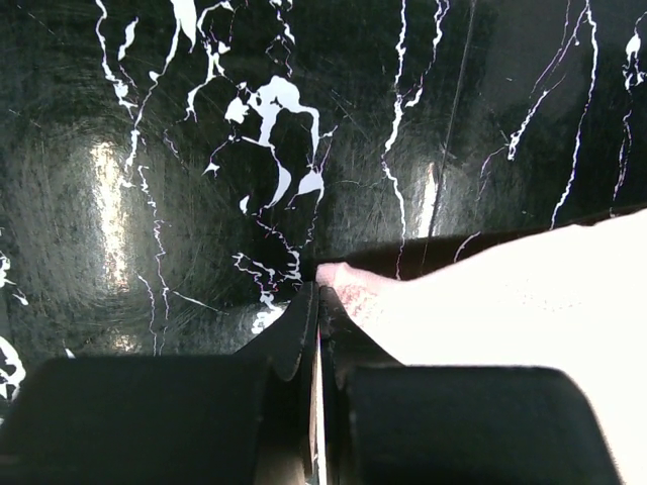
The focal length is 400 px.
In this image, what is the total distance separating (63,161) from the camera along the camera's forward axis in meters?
0.120

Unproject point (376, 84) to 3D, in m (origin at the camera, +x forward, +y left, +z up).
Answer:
(0.132, -0.017, 0.054)

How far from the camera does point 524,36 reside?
0.136 meters

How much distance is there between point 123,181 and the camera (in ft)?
0.413

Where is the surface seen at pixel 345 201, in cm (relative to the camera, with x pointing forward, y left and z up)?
(14.3, -0.7, 1.6)

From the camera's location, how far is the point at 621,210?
17.0cm

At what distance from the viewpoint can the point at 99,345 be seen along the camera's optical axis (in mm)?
143

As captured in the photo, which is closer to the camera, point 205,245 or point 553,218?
point 205,245

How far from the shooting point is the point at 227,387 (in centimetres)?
3.5

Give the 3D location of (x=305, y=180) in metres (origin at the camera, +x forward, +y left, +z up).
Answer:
(0.138, 0.007, 0.023)

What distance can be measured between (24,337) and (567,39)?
219 millimetres

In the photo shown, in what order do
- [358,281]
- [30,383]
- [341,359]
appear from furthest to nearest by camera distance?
[358,281] > [341,359] > [30,383]

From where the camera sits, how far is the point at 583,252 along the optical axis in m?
0.168

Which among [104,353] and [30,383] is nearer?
[30,383]

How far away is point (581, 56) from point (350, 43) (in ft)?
0.288

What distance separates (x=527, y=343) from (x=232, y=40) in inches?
6.72

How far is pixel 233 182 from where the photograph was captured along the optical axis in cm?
13.3

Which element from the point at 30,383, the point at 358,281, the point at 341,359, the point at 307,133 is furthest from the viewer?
the point at 358,281

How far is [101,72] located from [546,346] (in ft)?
0.672

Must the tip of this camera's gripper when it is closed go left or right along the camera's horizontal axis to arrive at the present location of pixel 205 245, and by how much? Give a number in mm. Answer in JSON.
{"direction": "left", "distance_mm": 40}

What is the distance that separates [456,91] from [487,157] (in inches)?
1.10

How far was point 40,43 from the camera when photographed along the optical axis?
0.109 meters

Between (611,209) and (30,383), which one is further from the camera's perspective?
(611,209)

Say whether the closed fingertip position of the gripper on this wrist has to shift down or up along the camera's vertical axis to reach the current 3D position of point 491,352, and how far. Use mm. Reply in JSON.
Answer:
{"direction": "down", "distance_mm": 28}

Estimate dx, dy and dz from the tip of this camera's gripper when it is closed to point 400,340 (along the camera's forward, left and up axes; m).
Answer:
(0.015, -0.033, -0.020)

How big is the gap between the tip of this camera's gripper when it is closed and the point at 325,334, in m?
0.052

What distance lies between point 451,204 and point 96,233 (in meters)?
0.127
